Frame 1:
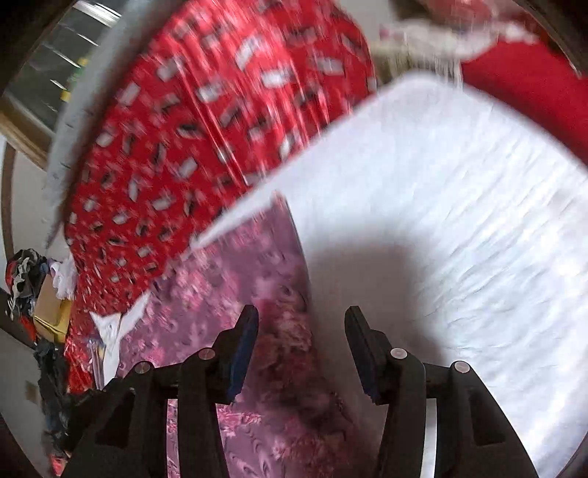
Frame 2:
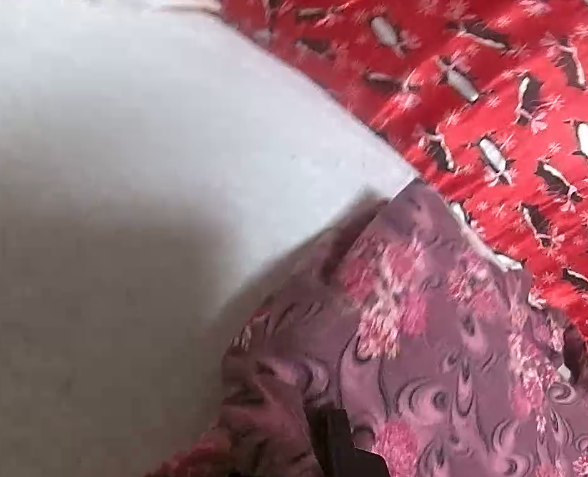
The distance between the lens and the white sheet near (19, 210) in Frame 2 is 148 millimetres.
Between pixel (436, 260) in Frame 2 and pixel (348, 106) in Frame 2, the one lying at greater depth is pixel (348, 106) in Frame 2.
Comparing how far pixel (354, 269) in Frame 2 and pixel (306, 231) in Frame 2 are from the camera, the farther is pixel (306, 231) in Frame 2.
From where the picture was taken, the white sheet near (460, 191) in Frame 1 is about 118 millimetres away.
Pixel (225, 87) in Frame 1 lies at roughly 230 millimetres from the camera.
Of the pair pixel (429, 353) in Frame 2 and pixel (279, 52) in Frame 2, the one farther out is pixel (279, 52) in Frame 2.
